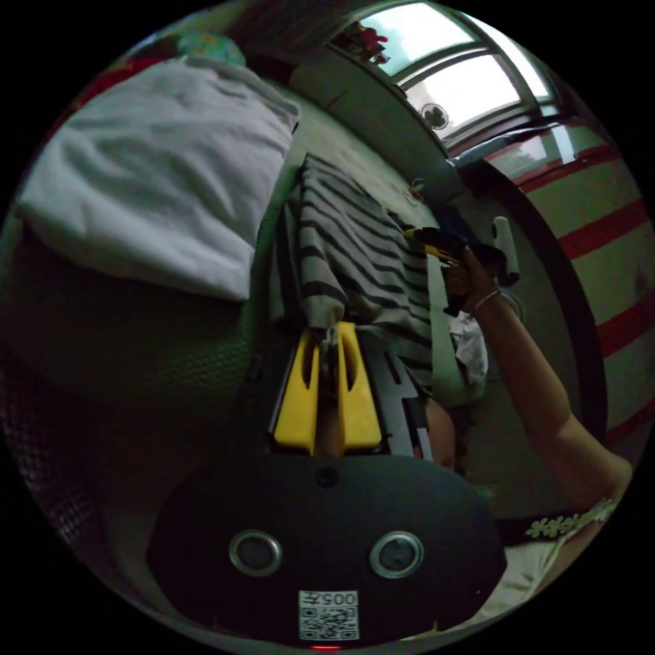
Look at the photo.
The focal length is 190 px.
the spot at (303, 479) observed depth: 0.046m
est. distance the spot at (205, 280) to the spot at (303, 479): 0.143m
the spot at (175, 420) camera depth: 0.119m
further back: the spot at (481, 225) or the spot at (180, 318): the spot at (481, 225)
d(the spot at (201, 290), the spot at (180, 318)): 0.038m
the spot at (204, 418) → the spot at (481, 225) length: 2.041m
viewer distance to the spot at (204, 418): 0.137m
